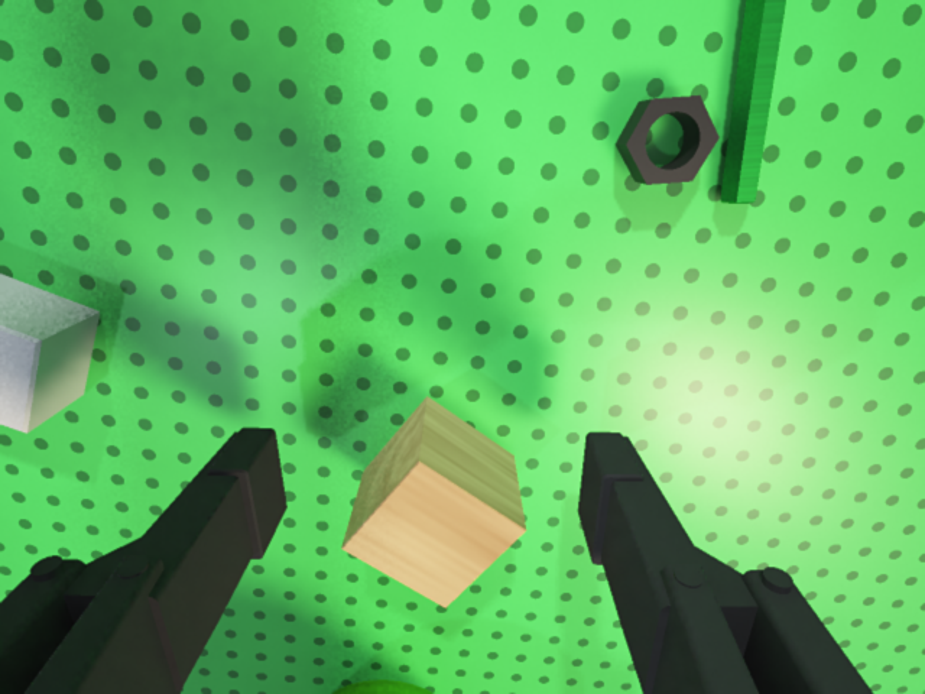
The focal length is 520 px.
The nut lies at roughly 128mm from the camera.
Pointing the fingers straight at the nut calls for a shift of 65mm to the right and 81mm up.
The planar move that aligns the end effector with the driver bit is 77mm to the right and 91mm up.
